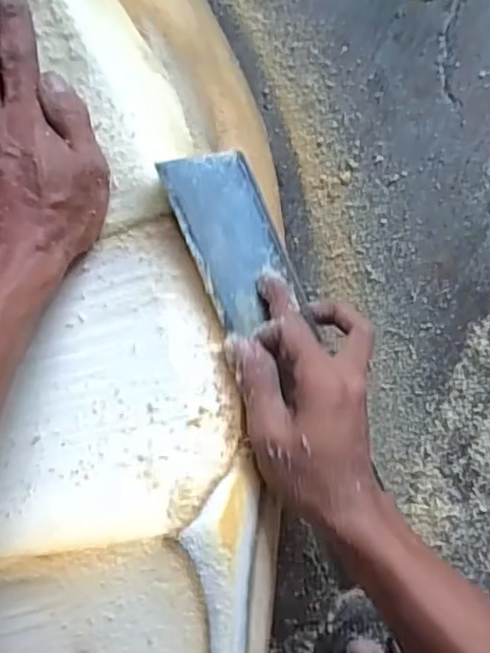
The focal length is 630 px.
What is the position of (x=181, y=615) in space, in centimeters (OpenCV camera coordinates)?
(-3.6, 17.1, 36.9)

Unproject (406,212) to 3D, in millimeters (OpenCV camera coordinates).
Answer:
(133, -93, 503)

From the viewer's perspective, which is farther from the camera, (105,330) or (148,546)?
(105,330)

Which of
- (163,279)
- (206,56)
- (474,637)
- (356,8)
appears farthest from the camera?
(356,8)

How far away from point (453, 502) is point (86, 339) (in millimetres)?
316

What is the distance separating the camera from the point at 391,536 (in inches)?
14.23

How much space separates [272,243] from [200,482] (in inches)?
6.73

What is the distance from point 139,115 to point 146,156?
28 millimetres

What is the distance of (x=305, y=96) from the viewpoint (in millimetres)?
519

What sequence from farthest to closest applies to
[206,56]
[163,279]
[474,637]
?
[206,56]
[163,279]
[474,637]

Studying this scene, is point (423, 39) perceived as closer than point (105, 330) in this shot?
No

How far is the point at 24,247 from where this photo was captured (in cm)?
37.7

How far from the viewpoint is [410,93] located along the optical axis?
0.50m

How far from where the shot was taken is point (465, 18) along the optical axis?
1.632ft

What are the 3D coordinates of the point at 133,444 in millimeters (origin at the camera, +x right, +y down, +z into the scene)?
(-67, 74, 399)

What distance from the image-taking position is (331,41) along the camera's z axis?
517mm

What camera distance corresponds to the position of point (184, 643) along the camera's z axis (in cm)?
36.9

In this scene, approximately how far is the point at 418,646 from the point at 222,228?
0.28 metres

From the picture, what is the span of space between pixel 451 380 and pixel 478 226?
0.13 metres

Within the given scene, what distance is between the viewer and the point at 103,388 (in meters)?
0.41

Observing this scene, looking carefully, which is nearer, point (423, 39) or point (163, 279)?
point (163, 279)

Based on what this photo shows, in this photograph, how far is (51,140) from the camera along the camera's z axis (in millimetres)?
391

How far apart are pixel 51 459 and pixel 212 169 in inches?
8.36
